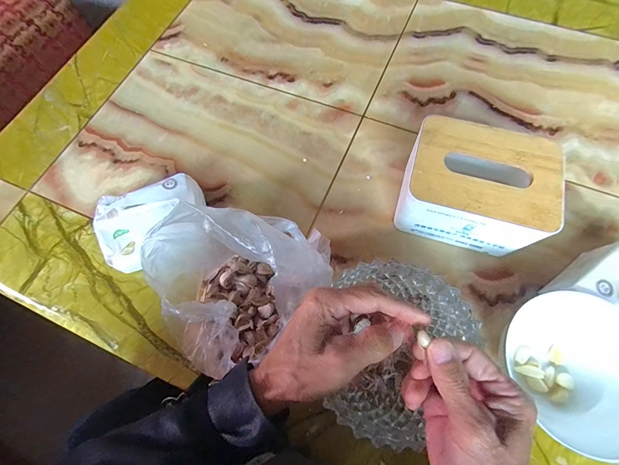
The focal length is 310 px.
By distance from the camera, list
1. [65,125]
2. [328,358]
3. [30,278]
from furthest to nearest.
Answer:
[65,125] > [30,278] > [328,358]

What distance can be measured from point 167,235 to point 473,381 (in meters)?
0.266

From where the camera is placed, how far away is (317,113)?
0.488 metres

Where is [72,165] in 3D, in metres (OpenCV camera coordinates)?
(-0.364, -0.102, 0.469)

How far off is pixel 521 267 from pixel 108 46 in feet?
2.506

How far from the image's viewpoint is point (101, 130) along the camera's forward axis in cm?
49.1

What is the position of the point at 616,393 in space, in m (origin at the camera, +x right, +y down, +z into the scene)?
(0.300, 0.157, 0.299)

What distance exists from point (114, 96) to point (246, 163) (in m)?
0.279

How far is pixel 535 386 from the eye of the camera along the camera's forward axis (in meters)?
0.321

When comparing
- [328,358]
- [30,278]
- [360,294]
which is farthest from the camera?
[30,278]

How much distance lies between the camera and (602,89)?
48.8 centimetres

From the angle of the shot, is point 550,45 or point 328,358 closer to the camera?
point 328,358

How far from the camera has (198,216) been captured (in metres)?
0.250

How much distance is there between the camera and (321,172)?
17.68 inches

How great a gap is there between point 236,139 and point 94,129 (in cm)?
23.6

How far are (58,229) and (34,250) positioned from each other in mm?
40

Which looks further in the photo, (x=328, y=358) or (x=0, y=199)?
(x=0, y=199)

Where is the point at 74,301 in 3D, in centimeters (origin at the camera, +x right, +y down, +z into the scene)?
(-30.2, 8.8, 39.2)

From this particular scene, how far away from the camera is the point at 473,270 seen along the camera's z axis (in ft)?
1.277

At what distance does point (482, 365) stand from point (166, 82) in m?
0.597

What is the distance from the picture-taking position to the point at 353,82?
20.14 inches

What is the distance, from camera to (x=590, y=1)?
564 millimetres

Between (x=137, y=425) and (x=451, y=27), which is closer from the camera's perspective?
(x=137, y=425)
